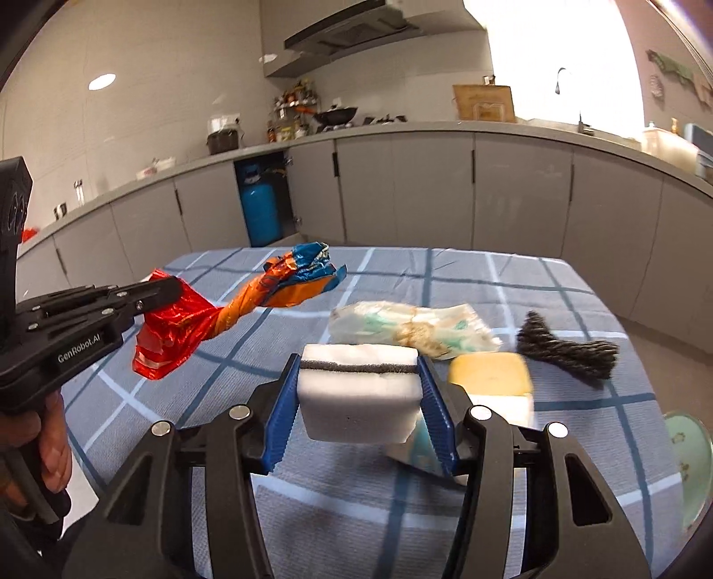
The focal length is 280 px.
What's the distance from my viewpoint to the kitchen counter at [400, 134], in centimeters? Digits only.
115
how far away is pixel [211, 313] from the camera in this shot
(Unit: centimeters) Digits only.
17
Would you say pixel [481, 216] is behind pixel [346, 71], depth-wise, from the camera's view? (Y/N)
N.
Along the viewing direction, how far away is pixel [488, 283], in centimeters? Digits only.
36
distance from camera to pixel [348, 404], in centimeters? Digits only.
10
